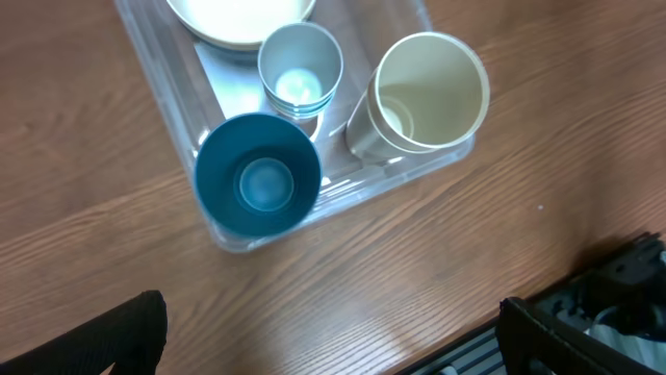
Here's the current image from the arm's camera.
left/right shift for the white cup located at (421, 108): right by 9.3 cm
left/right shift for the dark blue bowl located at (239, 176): left by 9.2 cm
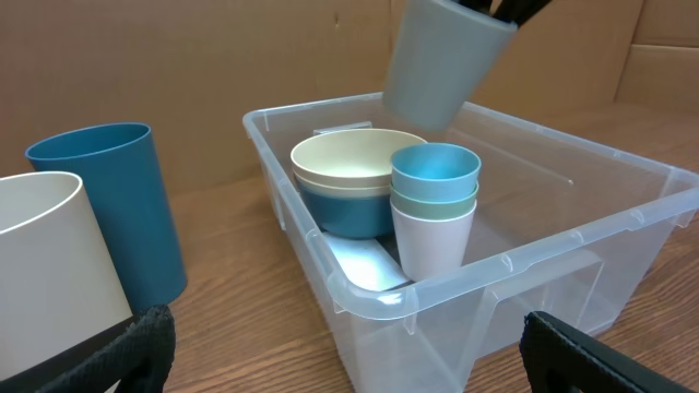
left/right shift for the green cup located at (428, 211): right by 6.4 cm
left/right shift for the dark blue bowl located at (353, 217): right by 0.2 cm
